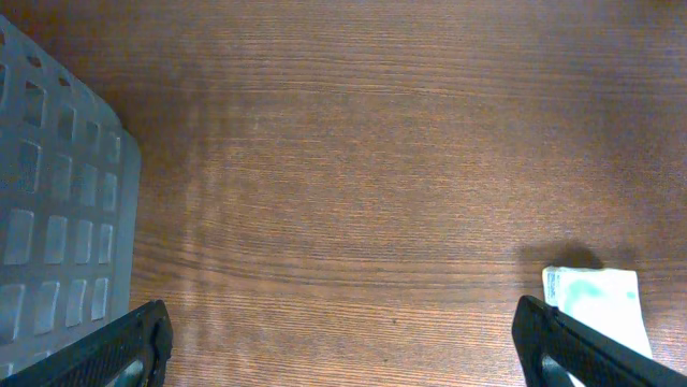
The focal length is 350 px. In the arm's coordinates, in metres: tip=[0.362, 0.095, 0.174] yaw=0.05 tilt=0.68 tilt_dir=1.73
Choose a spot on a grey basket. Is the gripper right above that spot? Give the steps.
Grey basket: pixel (70, 155)
Spot straight below the gripper: (364, 288)
Offset right in the image ≈ -0.181 m
Offset up in the image ≈ 0.081 m
Image right, in the arm's axes = (cos(yaw), sin(yaw)) = (cos(0.05), sin(0.05)) = (0.999, 0.050)
Image up, in the arm's axes = (-sin(yaw), cos(yaw)) = (-0.050, 0.999)
Move = offset right × image right + offset up × image up = -0.181 × (0.999, 0.050) + 0.081 × (-0.050, 0.999) = (-0.185, 0.072) m
Target = tip + move = (0.362, 0.095) + (-0.185, 0.072) = (0.177, 0.167) m
Distance to move = √((-0.185)² + 0.072²) = 0.199 m
Lined up (within 0.02 m)? 0.199 ≥ 0.02, so no
